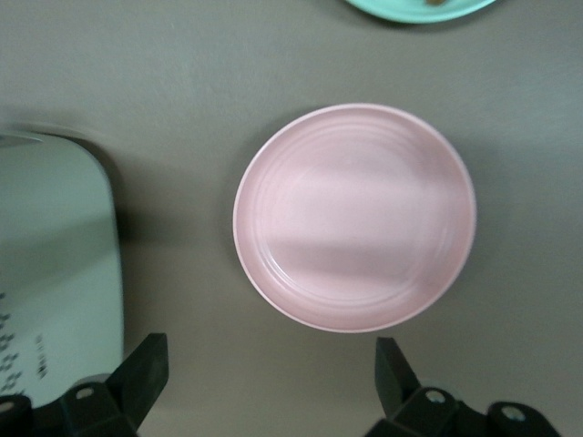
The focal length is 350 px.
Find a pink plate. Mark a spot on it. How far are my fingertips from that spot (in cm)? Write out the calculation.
Where the fingertips would meet: pixel (272, 355), depth ≈ 16.4 cm
Pink plate: pixel (355, 216), depth ≈ 31.3 cm
Forward = object depth - fingertip depth = 31.3 - 16.4 = 14.9 cm
Right of the fingertips ≈ 6.5 cm
Down from the fingertips ≈ -6.8 cm
Total distance = sqrt(forward^2 + right^2 + down^2) = sqrt(14.9^2 + 6.5^2 + (-6.8)^2) = 17.6 cm
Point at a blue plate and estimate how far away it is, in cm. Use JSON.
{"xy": [415, 15], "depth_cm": 25.4}
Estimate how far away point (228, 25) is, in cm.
27.2
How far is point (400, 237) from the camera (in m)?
0.317
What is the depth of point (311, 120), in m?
0.280
